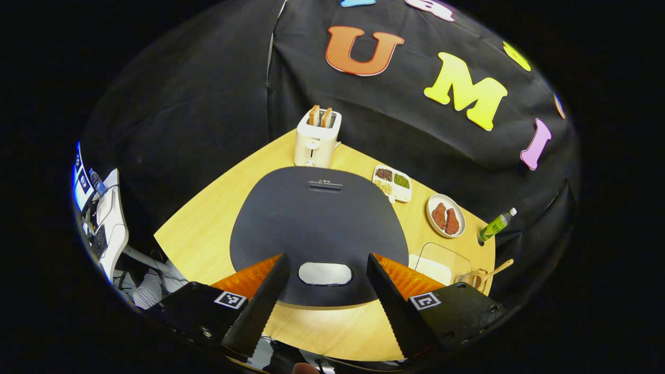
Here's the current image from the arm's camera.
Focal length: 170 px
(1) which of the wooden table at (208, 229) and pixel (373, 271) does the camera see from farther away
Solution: The wooden table at (208, 229).
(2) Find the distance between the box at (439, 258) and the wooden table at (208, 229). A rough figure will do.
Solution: About 25 inches.
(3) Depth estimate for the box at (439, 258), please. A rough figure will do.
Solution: About 14 inches.
